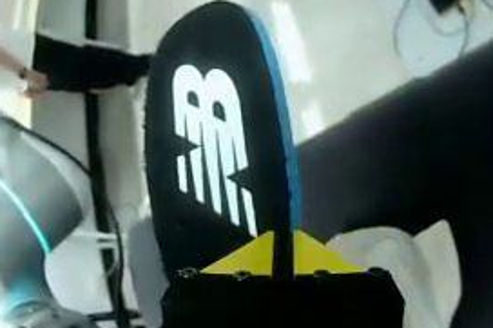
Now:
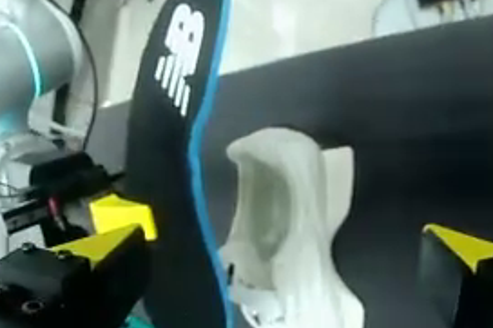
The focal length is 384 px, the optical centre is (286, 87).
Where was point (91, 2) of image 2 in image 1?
[104, 102]
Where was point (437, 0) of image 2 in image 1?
[454, 0]
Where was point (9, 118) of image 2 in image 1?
[23, 285]
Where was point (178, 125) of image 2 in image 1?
moved
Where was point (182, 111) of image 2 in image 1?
moved
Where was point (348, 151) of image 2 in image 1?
[443, 225]
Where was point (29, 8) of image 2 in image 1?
[10, 150]
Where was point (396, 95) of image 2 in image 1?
[481, 138]
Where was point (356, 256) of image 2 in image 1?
out of view
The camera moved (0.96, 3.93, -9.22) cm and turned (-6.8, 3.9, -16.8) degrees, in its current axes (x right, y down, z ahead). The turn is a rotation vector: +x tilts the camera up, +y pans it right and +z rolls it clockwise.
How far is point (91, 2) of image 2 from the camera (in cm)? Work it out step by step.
Match in image 1: (104, 102)
Lens distortion: too large to triangulate
Depth by eye: about 303.1 cm
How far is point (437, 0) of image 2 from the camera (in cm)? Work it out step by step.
Match in image 1: (454, 0)
Lens distortion: too large to triangulate
Depth by eye: about 102.0 cm
